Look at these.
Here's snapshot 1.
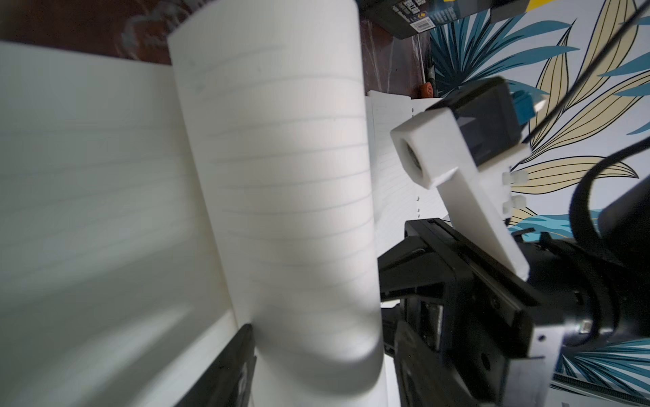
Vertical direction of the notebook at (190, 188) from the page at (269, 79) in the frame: down
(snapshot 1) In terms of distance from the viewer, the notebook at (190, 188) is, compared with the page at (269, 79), farther.
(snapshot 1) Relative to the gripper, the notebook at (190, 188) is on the left.
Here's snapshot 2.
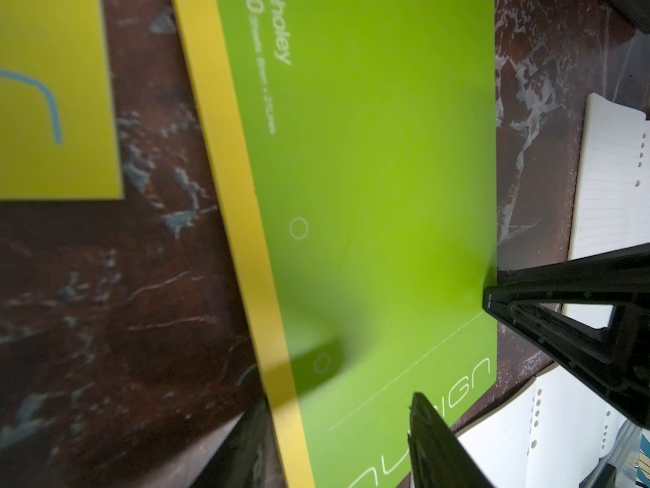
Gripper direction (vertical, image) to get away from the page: up.
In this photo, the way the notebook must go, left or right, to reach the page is left.
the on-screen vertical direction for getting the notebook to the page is down
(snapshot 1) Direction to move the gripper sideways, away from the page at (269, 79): right.
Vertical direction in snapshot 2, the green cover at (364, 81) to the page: down.
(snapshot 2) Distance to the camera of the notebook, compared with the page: farther.
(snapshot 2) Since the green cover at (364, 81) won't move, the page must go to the left in the image to meet it.
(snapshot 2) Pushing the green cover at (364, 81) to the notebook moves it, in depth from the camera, farther
